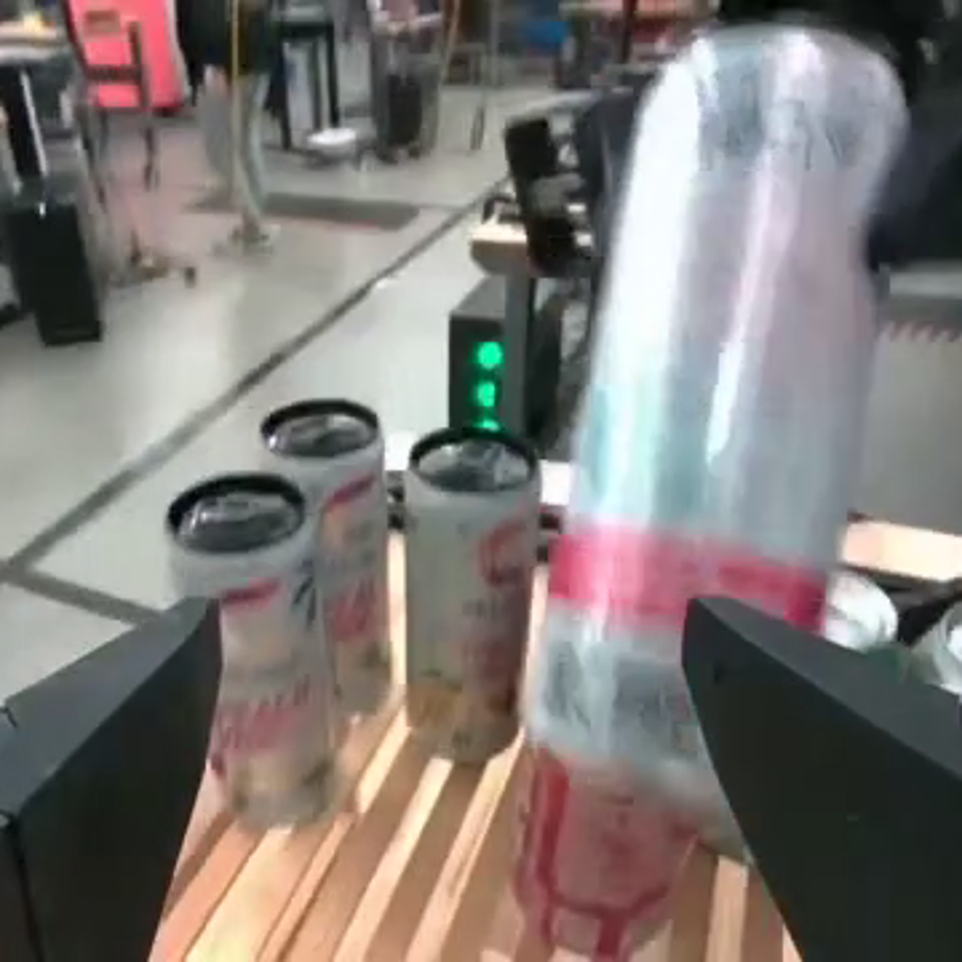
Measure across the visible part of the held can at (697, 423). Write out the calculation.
Physical span ≈ 5.3 cm
Edge pixels: (581, 403), (858, 452)
Span in pixels = √((858 − 581)² + (452 − 403)²) = 281 px
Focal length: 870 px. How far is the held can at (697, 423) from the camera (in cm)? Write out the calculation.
Depth = focal length × physical span ÷ span in pixels = 870 × 5.3 ÷ 281 = 16.4 cm
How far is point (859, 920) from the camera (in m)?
0.07
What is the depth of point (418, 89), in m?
5.37
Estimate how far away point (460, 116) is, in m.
5.81
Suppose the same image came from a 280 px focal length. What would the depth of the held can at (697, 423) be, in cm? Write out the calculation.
Depth = focal length × physical span ÷ span in pixels = 280 × 5.3 ÷ 281 = 5.3 cm
